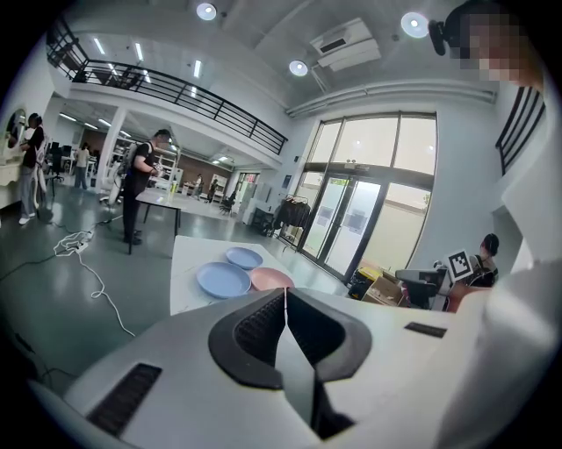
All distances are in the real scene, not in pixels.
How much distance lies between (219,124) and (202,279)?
13.777 feet

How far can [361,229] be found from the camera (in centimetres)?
271.0

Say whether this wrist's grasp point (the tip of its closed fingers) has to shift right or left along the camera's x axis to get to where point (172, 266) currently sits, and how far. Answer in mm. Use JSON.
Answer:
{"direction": "left", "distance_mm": 525}

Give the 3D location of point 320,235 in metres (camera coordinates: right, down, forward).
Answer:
(0.986, 0.317, 3.443)

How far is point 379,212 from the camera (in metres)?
2.452

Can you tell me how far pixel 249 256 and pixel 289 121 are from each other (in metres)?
5.764

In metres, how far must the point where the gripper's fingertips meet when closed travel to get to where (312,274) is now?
2.899

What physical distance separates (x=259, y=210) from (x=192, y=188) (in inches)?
143.99

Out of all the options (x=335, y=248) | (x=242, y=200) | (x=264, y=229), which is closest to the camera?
(x=335, y=248)

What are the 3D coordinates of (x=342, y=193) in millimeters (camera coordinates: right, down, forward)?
(1496, -766, 3162)

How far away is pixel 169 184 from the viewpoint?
3041 mm

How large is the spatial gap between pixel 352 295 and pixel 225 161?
652.4cm

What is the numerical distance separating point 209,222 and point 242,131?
3.141m

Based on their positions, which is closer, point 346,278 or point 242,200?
point 346,278

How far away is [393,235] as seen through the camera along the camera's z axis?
2.211 metres

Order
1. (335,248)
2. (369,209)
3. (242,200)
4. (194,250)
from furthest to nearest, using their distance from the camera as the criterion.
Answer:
1. (242,200)
2. (335,248)
3. (369,209)
4. (194,250)

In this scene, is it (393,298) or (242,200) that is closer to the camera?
(393,298)

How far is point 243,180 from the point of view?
6133 millimetres

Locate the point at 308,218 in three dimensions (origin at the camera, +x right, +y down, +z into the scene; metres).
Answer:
(0.727, -0.134, 3.696)

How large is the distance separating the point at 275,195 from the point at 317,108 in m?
3.405

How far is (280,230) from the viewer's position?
454.3 centimetres

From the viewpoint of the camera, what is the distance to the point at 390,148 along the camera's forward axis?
7.732ft

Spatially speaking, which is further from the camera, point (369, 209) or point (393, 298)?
point (369, 209)

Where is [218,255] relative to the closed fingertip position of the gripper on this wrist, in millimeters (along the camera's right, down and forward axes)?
(-413, 149, 665)

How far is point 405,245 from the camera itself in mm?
2013

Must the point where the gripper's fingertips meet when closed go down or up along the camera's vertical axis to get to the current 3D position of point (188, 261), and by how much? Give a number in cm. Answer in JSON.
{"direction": "down", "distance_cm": 14.6}

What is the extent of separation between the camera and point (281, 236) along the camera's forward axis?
14.921 feet
